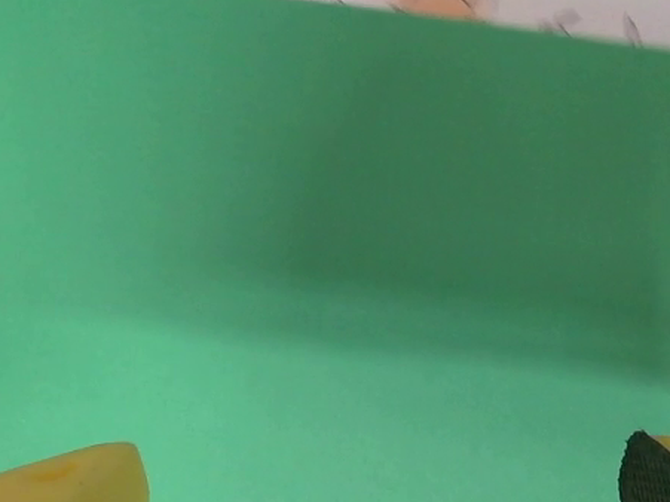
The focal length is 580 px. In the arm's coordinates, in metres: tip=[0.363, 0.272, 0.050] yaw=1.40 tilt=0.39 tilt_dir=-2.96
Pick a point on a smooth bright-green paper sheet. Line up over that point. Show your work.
Smooth bright-green paper sheet: pixel (381, 268)
Going straight down, the gripper lands at: (408, 391)
Offset right in the image: about -0.006 m
Offset up in the image: about 0.027 m
Image right, in the arm's axes = (cos(yaw), sin(yaw)) = (cos(1.40), sin(1.40)) = (0.170, 0.985)
Image up, in the arm's axes = (-sin(yaw), cos(yaw)) = (-0.985, 0.170)
Move = offset right * image right + offset up * image up = -0.006 * (0.170, 0.985) + 0.027 * (-0.985, 0.170) = (-0.028, -0.001) m
New position = tip + move = (0.363, 0.272) + (-0.028, -0.001) = (0.335, 0.271) m
Distance to move = sqrt((-0.028)^2 + (-0.001)^2) = 0.028 m
Lined up already (within 0.02 m)? 0.028 >= 0.02, so no
